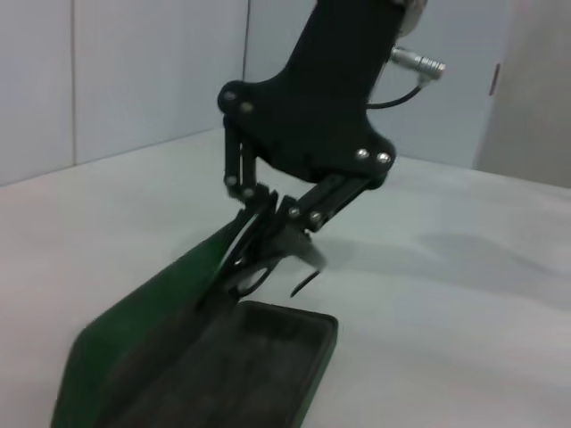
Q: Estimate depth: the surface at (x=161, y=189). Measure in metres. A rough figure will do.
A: 0.57 m
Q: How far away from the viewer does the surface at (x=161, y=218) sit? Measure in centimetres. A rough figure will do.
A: 49 cm
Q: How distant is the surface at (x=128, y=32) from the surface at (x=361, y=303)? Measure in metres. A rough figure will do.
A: 0.42 m
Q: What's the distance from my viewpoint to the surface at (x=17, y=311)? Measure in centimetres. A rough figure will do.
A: 33 cm
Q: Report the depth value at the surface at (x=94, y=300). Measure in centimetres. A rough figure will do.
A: 35 cm
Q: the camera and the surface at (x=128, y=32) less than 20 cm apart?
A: no
